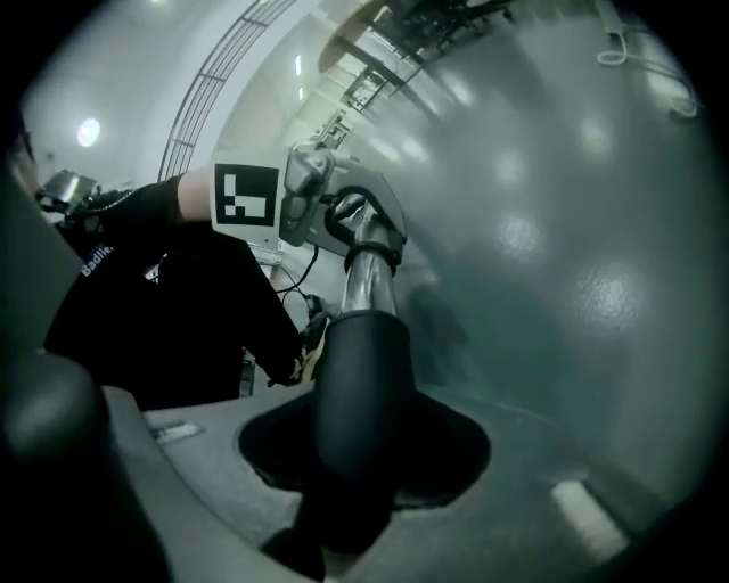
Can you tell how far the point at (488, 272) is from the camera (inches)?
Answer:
8.3 inches
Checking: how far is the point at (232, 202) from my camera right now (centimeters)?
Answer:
12.6 centimeters
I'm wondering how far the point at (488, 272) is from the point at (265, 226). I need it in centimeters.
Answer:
28.3 centimeters
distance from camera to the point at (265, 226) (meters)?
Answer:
0.152 meters
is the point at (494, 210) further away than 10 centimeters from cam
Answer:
Yes
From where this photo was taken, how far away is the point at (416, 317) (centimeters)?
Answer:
29.3 centimeters
